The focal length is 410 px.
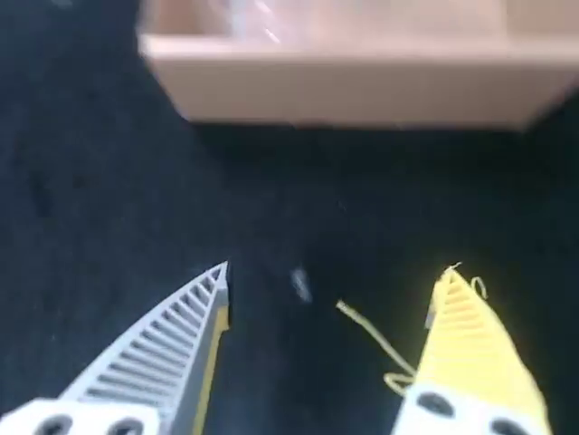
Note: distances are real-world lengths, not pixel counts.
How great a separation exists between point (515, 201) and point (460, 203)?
0.076ft

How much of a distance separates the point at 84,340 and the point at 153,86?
0.125 metres

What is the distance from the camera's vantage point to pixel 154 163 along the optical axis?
7.77 inches

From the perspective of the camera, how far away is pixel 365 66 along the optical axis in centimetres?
15.1

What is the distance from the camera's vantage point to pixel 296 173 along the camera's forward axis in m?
0.191

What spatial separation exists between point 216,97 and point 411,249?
0.107 metres

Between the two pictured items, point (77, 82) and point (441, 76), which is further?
point (77, 82)

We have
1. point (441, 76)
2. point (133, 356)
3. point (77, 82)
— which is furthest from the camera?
point (77, 82)

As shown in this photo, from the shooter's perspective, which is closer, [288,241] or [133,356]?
[133,356]

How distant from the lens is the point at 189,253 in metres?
0.185

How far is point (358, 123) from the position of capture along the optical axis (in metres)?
0.195

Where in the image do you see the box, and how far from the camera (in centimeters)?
[362, 91], 16.6 centimeters

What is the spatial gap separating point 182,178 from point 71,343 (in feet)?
0.283

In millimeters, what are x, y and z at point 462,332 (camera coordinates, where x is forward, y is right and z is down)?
(102, 46, 30)

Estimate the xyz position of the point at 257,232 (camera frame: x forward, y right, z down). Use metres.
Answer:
(0.185, -0.010, 0.009)

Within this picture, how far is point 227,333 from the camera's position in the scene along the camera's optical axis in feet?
0.576

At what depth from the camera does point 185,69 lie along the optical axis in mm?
159

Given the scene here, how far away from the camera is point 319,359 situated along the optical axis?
0.170 meters
